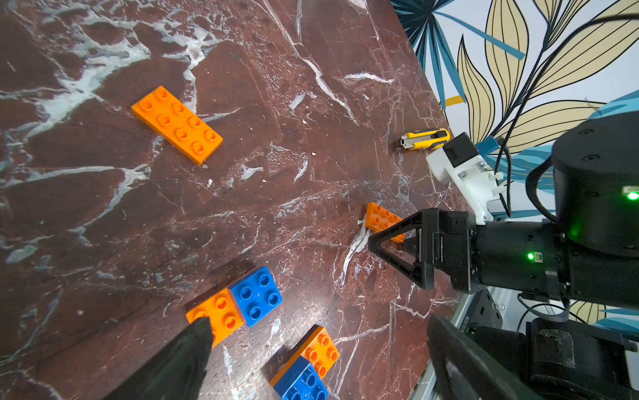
Input: Does the TCP fall short of the orange brick near (160, 110) after 0.3 m along its heading?
[A] No
[B] Yes
Output: [A]
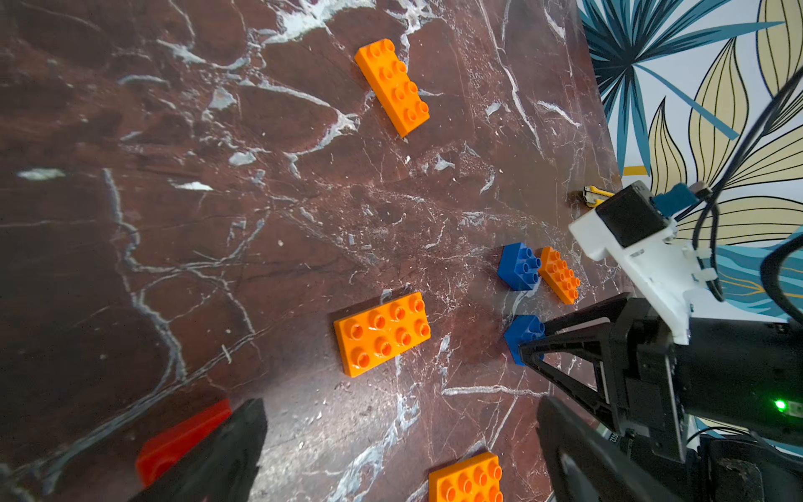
Input: Does the TCP fall short of the orange brick near (380, 65) after 0.3 m along its heading?
[A] Yes
[B] No
Output: [B]
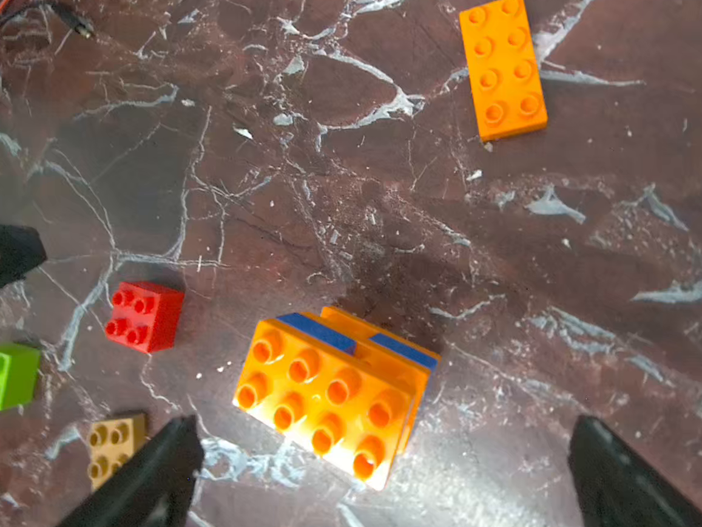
Input: Does the TCP fall short of the lime square brick near (4, 365) after 0.3 m along its heading?
[A] No
[B] Yes
Output: [A]
